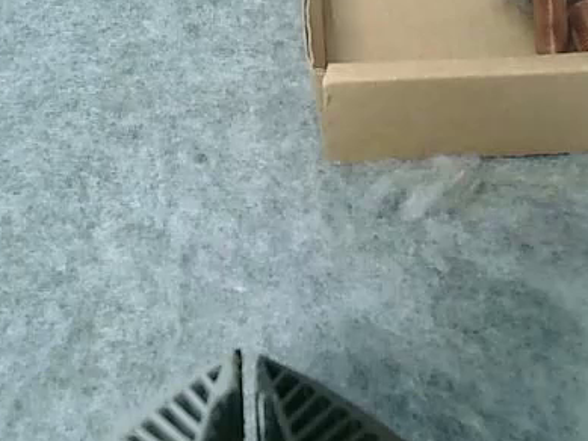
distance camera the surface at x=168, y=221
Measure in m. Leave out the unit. 0.198
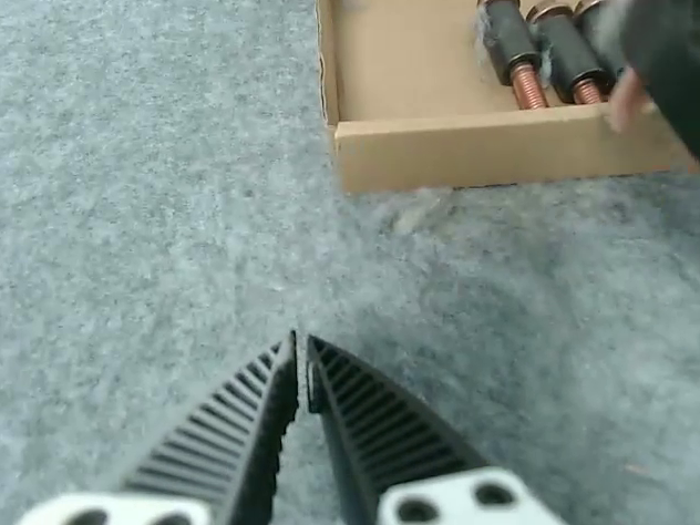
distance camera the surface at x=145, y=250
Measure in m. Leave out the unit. 0.197
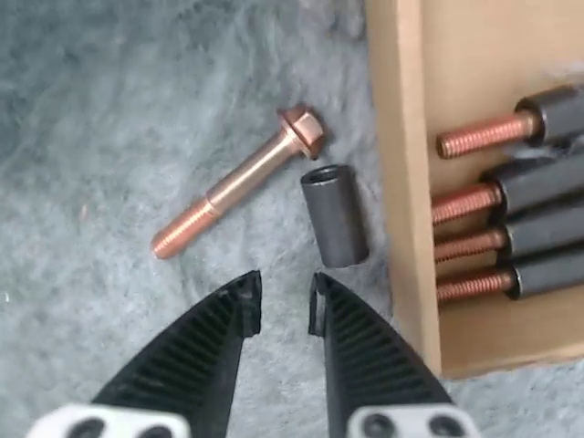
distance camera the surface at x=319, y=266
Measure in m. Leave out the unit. 0.160
